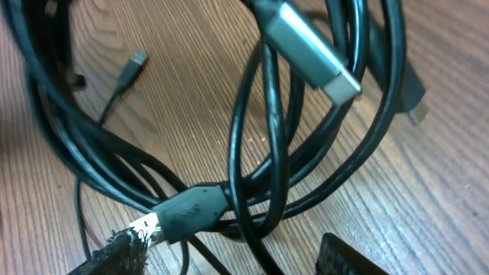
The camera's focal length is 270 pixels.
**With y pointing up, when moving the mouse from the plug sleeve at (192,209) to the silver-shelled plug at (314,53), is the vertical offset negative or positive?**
positive

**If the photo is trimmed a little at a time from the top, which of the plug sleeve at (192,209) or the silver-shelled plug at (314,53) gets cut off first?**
the silver-shelled plug

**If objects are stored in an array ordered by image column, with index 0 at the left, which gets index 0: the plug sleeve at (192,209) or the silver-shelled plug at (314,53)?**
the plug sleeve

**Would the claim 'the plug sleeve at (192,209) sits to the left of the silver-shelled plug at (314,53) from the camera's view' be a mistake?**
no

